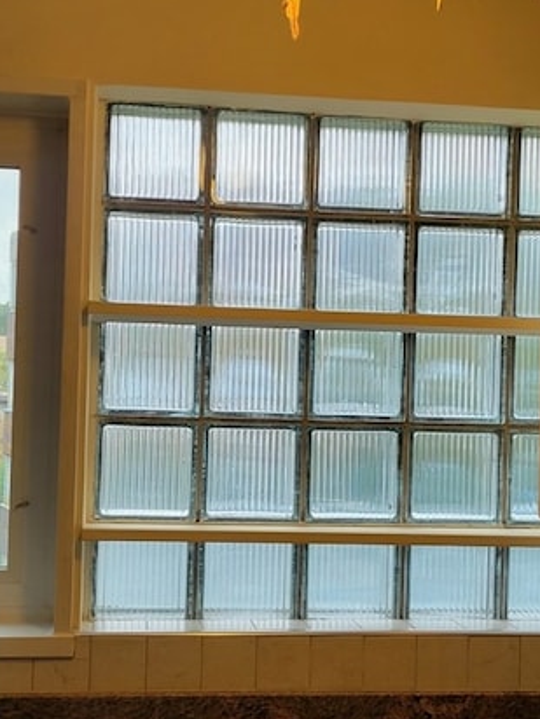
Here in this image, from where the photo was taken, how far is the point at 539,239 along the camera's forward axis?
2098 mm

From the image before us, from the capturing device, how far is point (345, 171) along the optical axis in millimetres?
2056

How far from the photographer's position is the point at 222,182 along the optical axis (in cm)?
203

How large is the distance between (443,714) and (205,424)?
72cm

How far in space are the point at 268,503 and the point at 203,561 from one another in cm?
17

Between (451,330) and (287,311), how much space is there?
32 cm

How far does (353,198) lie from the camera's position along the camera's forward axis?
2.06 meters

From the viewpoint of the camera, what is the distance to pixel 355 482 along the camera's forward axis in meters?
2.03

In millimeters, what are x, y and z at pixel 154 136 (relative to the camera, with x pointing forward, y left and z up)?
(2020, 230, 443)

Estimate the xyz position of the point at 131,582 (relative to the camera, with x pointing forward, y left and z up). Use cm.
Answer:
(198, 28, -45)

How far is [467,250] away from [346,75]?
0.44 m

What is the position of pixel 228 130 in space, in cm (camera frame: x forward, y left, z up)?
(204, 8, 46)

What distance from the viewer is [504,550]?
206cm

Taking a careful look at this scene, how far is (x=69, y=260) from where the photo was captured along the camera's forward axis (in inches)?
73.0

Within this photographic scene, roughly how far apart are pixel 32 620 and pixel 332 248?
95 cm

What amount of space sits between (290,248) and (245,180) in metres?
0.16

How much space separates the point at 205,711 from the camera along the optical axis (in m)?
1.81

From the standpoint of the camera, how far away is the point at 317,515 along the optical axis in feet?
6.63
